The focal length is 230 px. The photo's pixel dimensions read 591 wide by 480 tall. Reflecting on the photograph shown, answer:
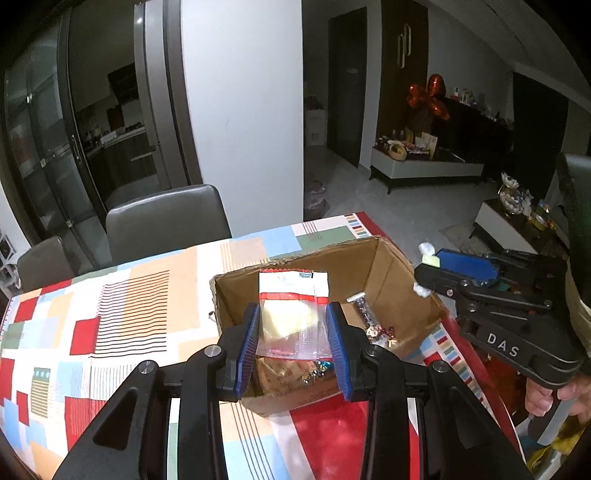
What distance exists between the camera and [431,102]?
5.422 ft

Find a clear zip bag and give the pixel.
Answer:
[291, 314]

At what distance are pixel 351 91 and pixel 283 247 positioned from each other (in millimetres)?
2697

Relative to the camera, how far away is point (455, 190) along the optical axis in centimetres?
231.9

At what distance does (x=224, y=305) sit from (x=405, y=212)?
2031 mm

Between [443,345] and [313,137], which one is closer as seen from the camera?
[443,345]

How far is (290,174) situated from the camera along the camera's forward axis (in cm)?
131.3

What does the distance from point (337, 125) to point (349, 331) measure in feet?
10.923

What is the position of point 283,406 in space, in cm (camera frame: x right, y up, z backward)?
(-1.1, -17.7, -21.4)

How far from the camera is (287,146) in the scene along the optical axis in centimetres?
118.5

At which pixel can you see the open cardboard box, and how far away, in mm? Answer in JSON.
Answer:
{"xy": [387, 266], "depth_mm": 300}

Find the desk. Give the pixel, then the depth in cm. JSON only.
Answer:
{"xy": [110, 314], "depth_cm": 36.5}

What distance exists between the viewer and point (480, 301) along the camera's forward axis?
0.092 meters

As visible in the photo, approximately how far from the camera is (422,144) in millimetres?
2023

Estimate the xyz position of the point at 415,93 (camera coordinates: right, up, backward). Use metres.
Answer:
(1.266, 1.621, -1.661)

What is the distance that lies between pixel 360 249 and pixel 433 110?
2.411m

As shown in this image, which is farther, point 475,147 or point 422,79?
point 475,147

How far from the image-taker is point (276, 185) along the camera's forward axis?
1.339 m

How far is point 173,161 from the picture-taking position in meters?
1.154

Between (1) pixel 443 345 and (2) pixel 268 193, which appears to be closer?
(1) pixel 443 345
